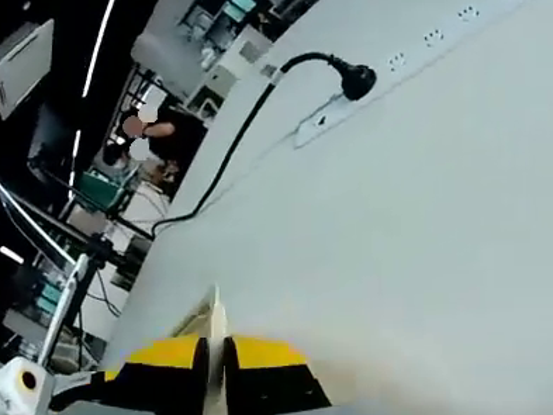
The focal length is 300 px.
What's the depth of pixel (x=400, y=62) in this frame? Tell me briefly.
22.6 cm, roughly.
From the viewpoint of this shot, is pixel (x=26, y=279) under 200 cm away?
no
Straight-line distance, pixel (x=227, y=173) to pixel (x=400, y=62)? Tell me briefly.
Roughly 30.4 cm.
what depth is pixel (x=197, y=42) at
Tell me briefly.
430.0 cm or so.
